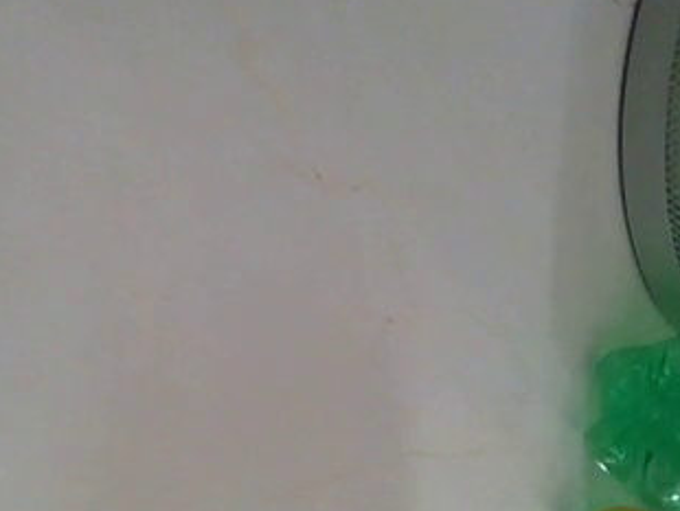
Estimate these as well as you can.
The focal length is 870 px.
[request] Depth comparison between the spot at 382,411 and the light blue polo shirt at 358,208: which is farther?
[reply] no light blue polo shirt in this image
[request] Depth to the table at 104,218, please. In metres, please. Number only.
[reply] 0.197
